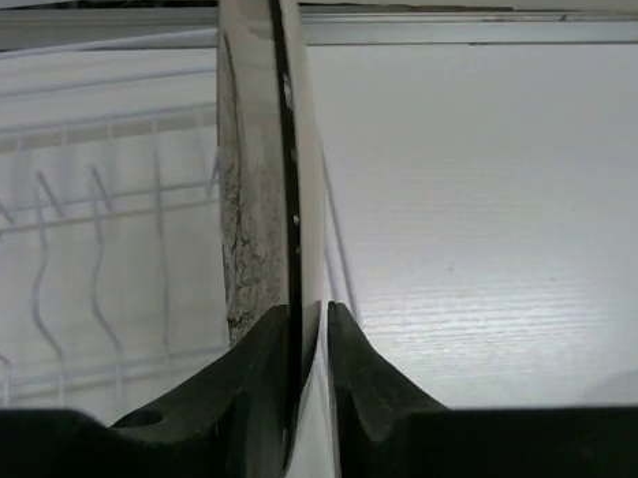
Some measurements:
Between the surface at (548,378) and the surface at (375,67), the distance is 10.0 inches.
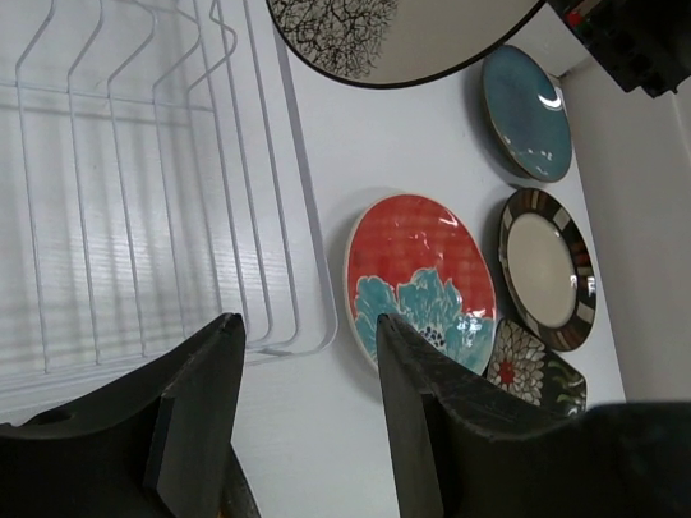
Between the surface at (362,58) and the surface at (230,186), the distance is 6.8 inches.
